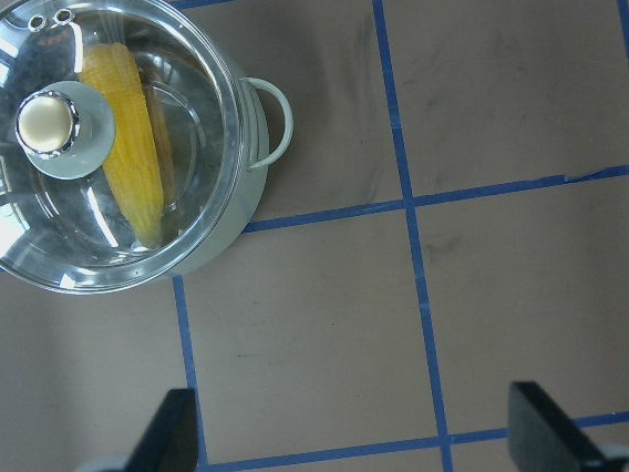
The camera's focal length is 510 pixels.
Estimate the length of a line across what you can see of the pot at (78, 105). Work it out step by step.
Real size ~ 24.2 cm
Edges: (3, 267), (193, 23)
Size in the image = sqrt((193 - 3)**2 + (267 - 23)**2) = 309 px
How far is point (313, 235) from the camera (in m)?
0.52
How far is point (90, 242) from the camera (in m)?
0.45
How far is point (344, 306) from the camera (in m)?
0.52
